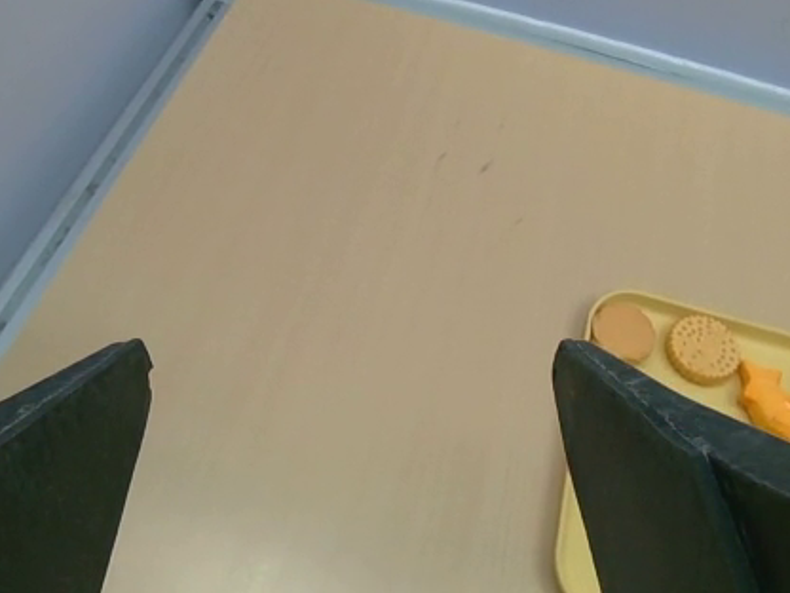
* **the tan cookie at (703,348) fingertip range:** 40.6 centimeters
